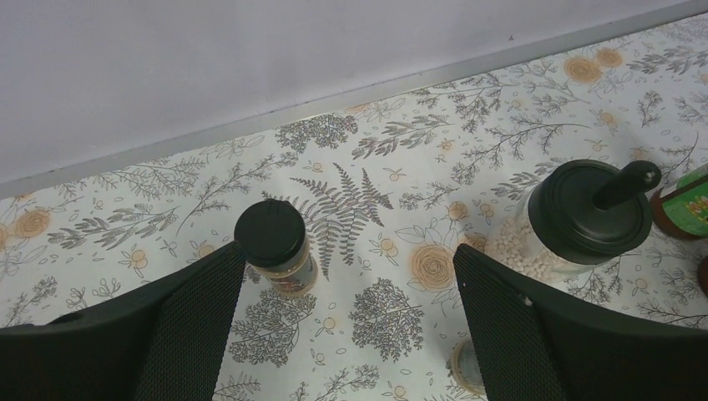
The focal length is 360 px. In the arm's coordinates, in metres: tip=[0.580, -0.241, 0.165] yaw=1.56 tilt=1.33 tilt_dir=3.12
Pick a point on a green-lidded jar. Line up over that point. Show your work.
Green-lidded jar: pixel (680, 200)
Spot straight below the gripper: (347, 312)
Gap right in the image ≈ 0.276 m
Gap up in the image ≈ 0.084 m
Image right, in the arm's axes = (cos(yaw), sin(yaw)) = (cos(1.56), sin(1.56)) = (0.011, 1.000)
Image up, in the arm's axes = (-sin(yaw), cos(yaw)) = (-1.000, 0.011)
Move = gap right × image right + gap up × image up = 0.276 × (0.011, 1.000) + 0.084 × (-1.000, 0.011) = (-0.081, 0.277) m
Target = tip + move = (0.580, -0.241) + (-0.081, 0.277) = (0.499, 0.036) m
Length of the move = √((-0.081)² + 0.277²) = 0.289 m
Lined up before moving (within 0.02 m)? 0.289 ≥ 0.02, so no
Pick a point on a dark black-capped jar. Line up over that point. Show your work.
Dark black-capped jar: pixel (269, 233)
Spot straight below the gripper: (347, 312)
Gap right in the image ≈ -0.046 m
Gap up in the image ≈ 0.027 m
Image right, in the arm's axes = (cos(yaw), sin(yaw)) = (cos(1.56), sin(1.56)) = (0.011, 1.000)
Image up, in the arm's axes = (-sin(yaw), cos(yaw)) = (-1.000, 0.011)
Move = gap right × image right + gap up × image up = -0.046 × (0.011, 1.000) + 0.027 × (-1.000, 0.011) = (-0.028, -0.046) m
Target = tip + move = (0.580, -0.241) + (-0.028, -0.046) = (0.552, -0.287) m
Length of the move = √((-0.028)² + (-0.046)²) = 0.054 m
Lined up before moving (within 0.02 m)? 0.054 ≥ 0.02, so no
